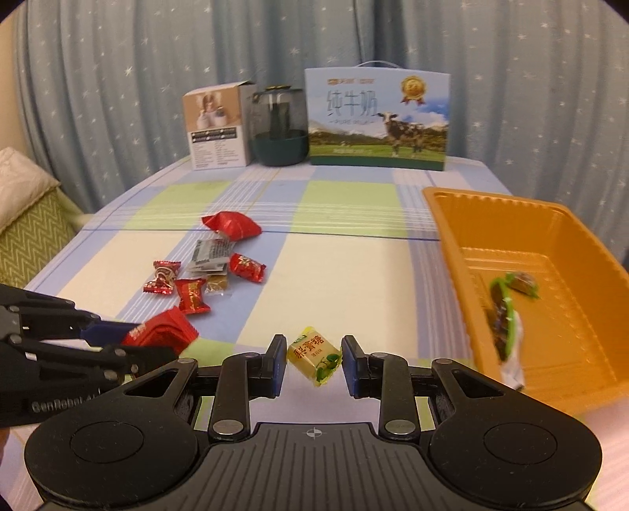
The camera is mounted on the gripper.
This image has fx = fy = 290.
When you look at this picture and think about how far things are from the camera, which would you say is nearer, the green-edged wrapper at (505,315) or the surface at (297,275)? the green-edged wrapper at (505,315)
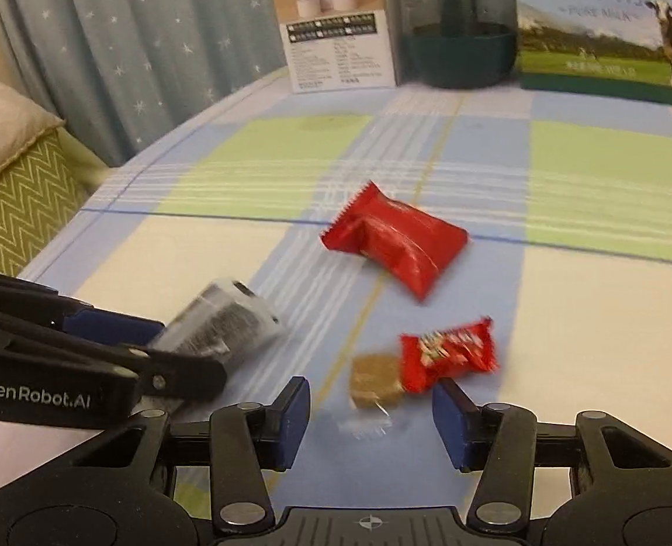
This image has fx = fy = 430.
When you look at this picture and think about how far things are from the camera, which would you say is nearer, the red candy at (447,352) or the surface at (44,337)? the surface at (44,337)
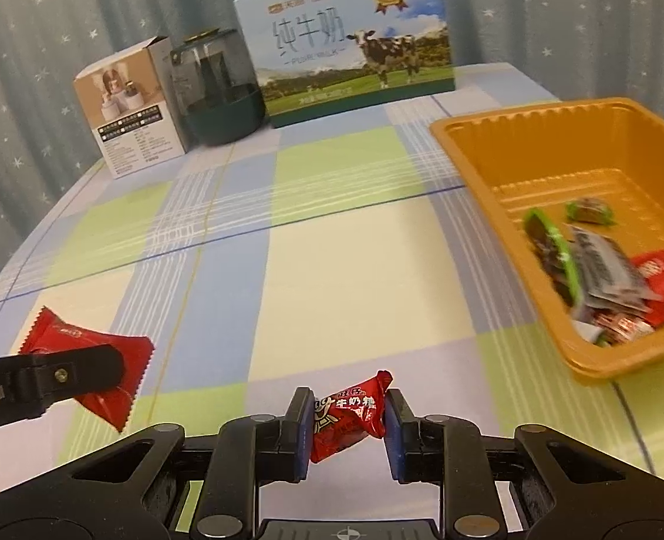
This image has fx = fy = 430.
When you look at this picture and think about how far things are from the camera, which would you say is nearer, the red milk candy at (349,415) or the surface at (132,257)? the red milk candy at (349,415)
